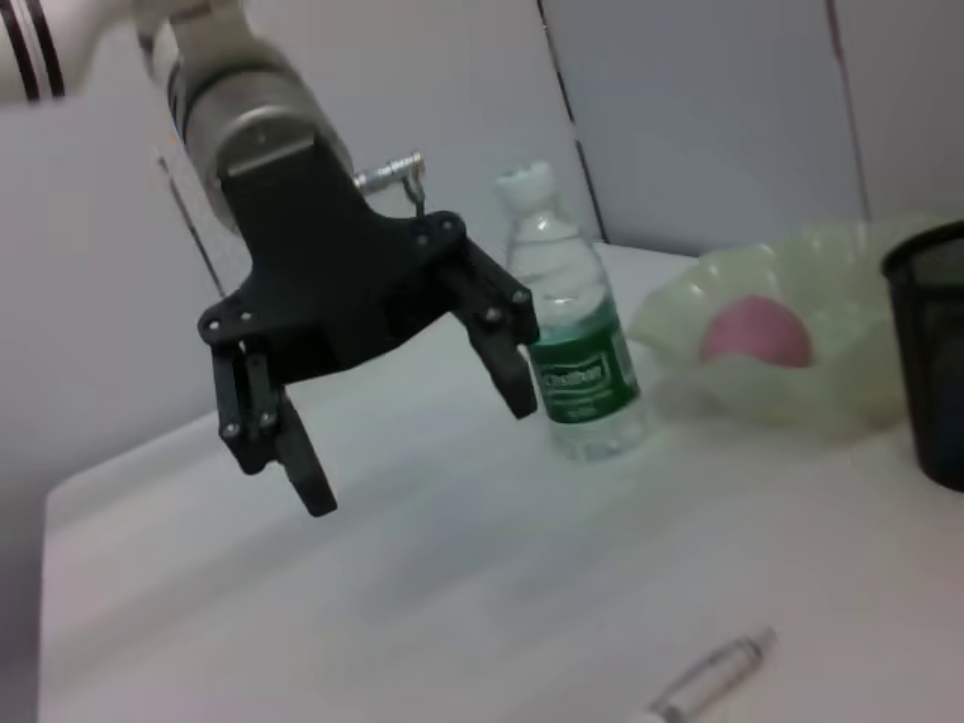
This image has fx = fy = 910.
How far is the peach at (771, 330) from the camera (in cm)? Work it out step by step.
Physical size ≈ 5.8 cm
Edges: (708, 325), (807, 334)
Size in the image = √((807 − 708)² + (334 − 325)²) = 99 px
Distance = focal length × physical size ÷ size in the image = 910 × 5.8 ÷ 99 = 53.3 cm
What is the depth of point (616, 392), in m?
0.535
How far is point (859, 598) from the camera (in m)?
0.377
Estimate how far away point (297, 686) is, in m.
0.445
